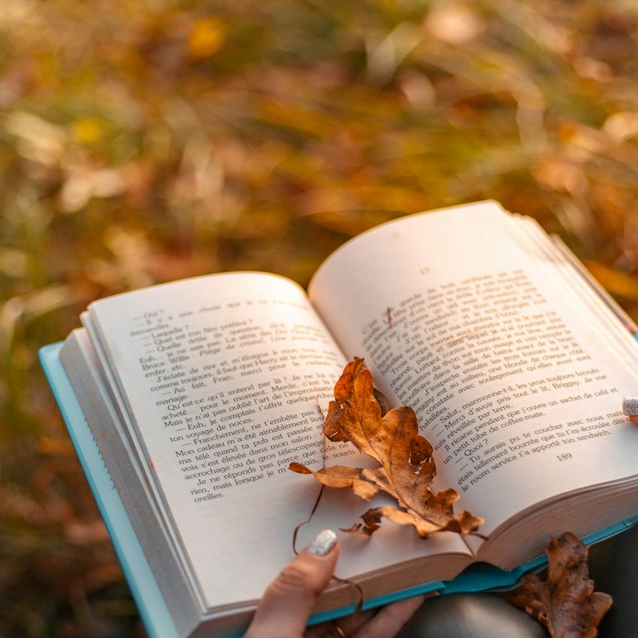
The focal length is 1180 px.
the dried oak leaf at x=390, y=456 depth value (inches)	24
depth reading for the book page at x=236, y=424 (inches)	24
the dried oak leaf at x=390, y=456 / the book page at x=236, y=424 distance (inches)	3
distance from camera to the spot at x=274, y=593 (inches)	22
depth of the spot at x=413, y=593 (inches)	23
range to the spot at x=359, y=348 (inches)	27
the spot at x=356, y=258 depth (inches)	28
